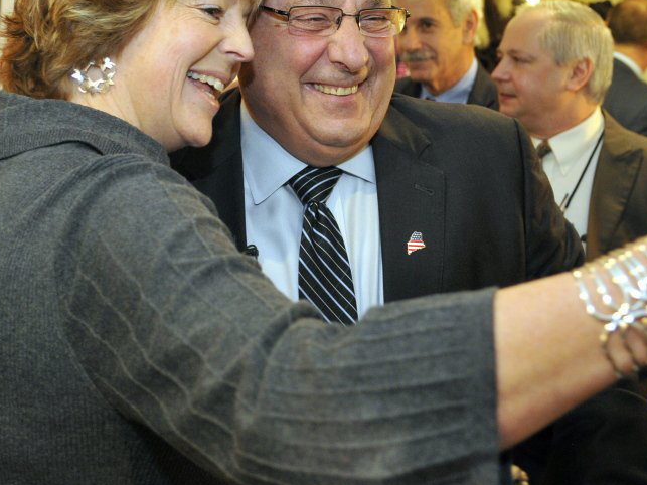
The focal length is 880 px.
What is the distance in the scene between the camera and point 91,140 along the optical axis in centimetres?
99

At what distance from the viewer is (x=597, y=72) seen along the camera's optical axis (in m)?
3.34

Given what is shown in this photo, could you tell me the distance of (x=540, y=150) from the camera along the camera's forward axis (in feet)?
10.5

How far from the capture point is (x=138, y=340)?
0.81m

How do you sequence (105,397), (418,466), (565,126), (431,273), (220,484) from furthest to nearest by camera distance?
1. (565,126)
2. (431,273)
3. (220,484)
4. (105,397)
5. (418,466)

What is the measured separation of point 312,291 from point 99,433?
66 centimetres

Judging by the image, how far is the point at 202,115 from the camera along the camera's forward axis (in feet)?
4.02

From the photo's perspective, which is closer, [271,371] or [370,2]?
[271,371]

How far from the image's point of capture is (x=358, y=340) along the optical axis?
0.74m

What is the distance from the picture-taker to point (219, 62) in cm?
124

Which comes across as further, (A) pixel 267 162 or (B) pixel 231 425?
(A) pixel 267 162

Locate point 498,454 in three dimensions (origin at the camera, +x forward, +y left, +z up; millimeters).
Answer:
(700, -139, -168)

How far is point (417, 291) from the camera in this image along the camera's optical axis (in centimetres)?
162

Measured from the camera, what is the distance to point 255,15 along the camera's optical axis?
5.53 ft

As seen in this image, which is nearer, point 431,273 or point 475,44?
point 431,273

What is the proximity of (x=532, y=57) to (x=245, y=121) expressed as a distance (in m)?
1.93

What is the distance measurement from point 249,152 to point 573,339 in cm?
116

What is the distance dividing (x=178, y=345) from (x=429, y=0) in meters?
3.75

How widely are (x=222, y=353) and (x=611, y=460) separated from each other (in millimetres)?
964

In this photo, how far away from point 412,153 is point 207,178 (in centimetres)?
41

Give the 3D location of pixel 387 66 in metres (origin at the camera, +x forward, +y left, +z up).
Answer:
(1.75, -0.13, 0.35)

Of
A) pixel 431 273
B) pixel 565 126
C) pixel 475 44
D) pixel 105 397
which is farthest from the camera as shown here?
pixel 475 44

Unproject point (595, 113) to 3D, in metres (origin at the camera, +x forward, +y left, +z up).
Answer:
(3.31, -1.04, 0.50)
